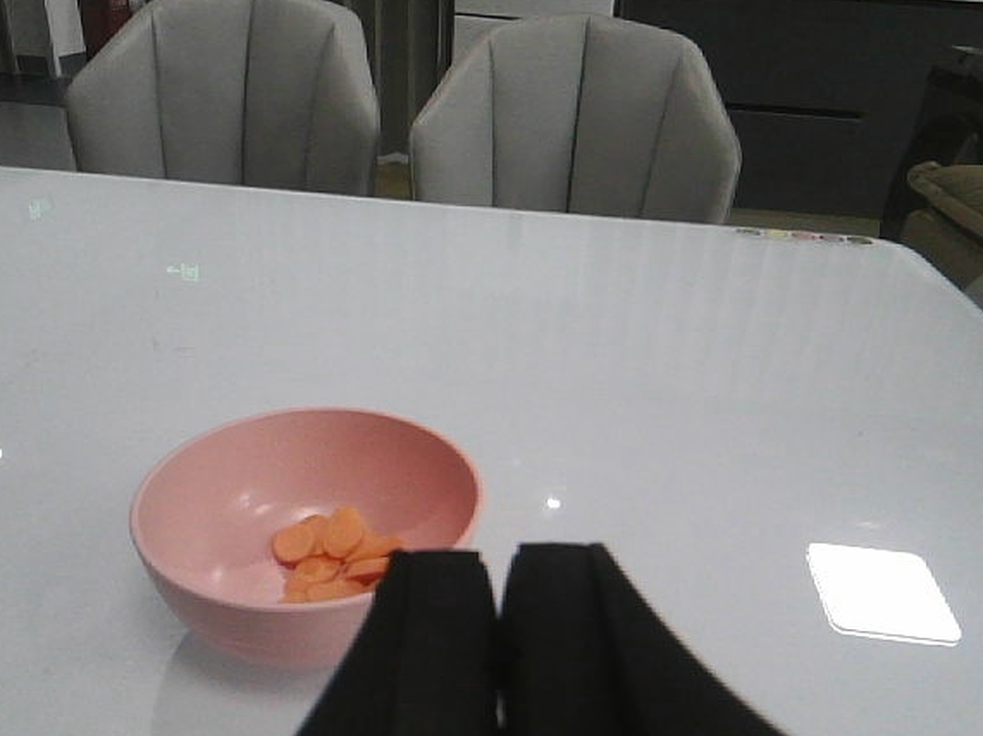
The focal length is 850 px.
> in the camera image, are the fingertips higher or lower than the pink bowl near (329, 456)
Lower.
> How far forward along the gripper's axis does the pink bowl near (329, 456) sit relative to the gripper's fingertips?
25.9 centimeters forward.
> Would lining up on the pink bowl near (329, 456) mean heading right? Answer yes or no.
No.
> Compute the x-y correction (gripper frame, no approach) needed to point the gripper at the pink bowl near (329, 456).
7.5 centimeters left, then 10.1 centimeters down.
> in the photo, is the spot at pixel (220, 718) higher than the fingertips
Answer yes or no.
No.
